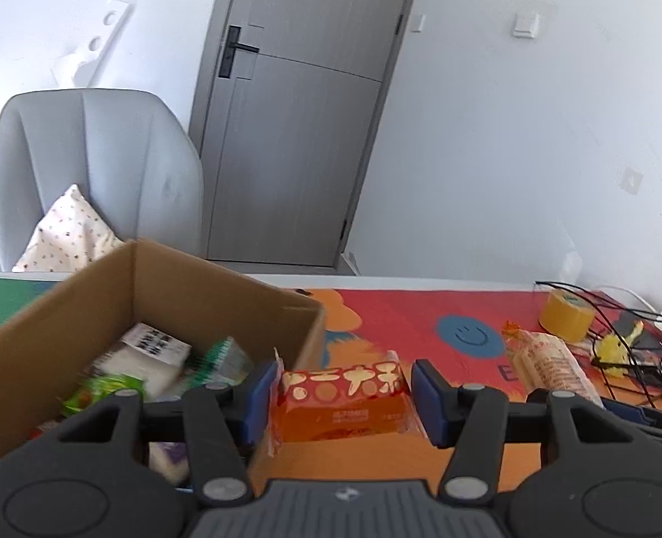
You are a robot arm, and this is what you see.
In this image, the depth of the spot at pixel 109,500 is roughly 0.052 m.
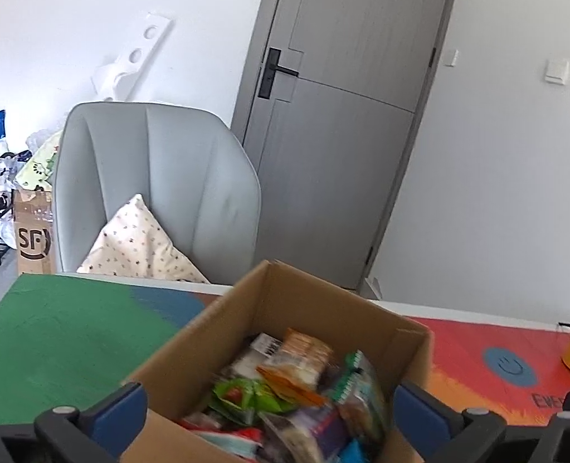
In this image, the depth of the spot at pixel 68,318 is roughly 0.376 m.
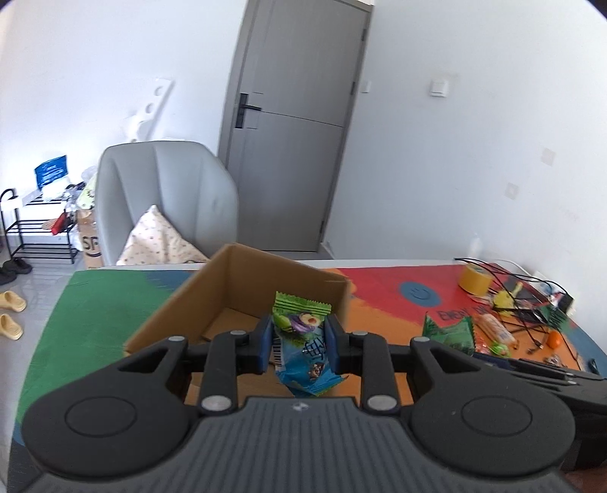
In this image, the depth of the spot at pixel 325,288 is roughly 0.336 m.
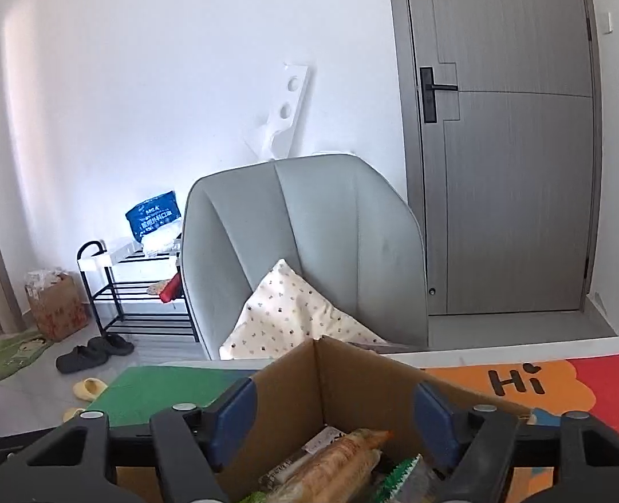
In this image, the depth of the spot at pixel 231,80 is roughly 1.756 m.
